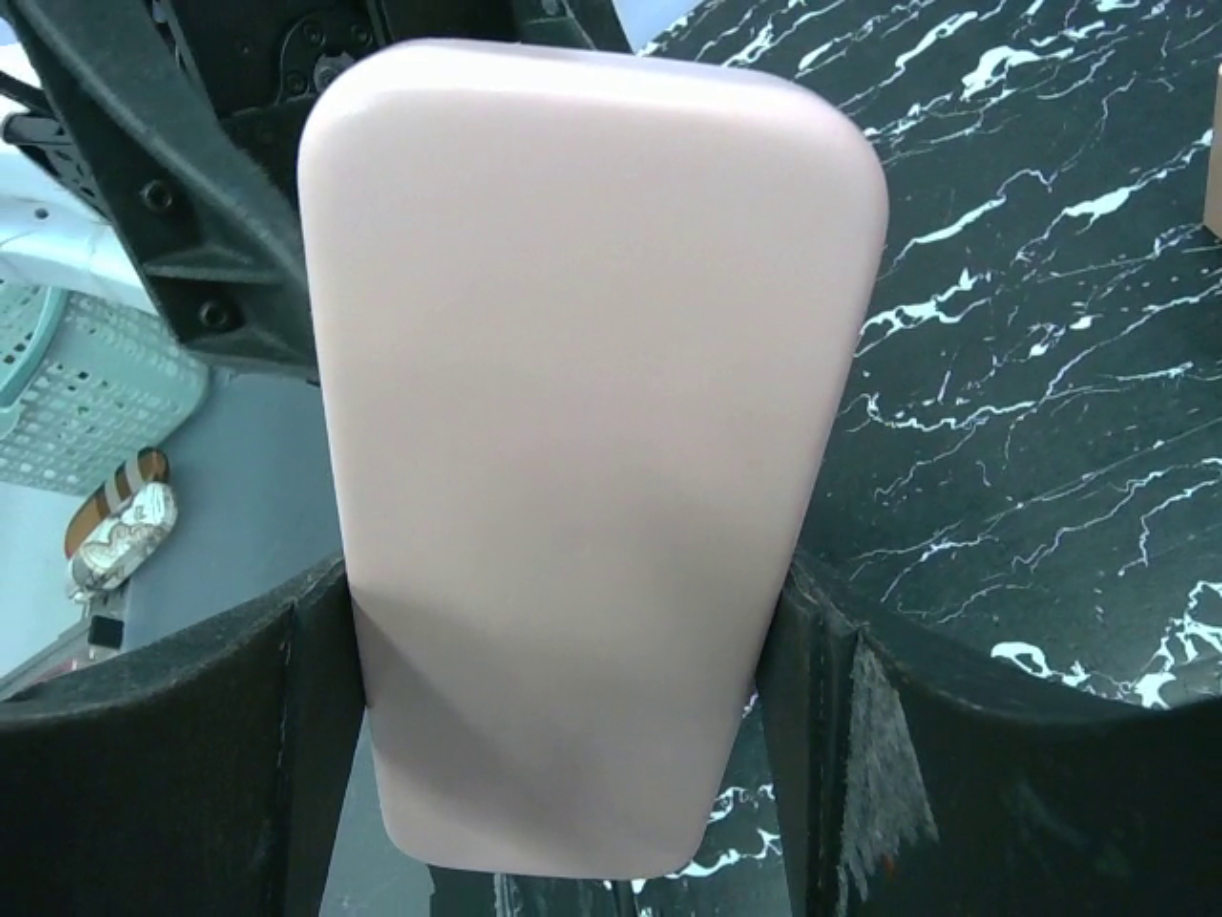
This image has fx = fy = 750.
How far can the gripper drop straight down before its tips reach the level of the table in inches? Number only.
10

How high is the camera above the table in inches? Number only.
14

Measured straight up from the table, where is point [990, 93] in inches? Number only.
0

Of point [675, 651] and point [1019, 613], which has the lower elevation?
point [1019, 613]

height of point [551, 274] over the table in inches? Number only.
12

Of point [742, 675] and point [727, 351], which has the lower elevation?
point [742, 675]

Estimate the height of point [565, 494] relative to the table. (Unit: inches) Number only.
11

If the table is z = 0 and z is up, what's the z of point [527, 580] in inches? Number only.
11

